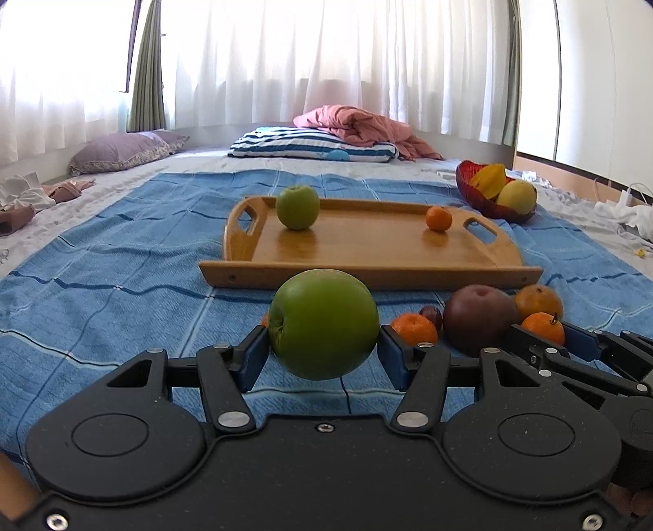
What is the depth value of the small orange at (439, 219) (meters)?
Its depth is about 0.42 meters.

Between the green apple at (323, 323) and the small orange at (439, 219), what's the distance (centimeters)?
Somewhere around 35 centimeters.

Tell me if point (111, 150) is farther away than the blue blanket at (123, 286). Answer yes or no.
Yes

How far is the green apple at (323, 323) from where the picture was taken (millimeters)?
128 millimeters or so.

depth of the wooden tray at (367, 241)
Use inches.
Approximately 15 inches.

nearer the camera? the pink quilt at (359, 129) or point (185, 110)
The pink quilt at (359, 129), it seems.

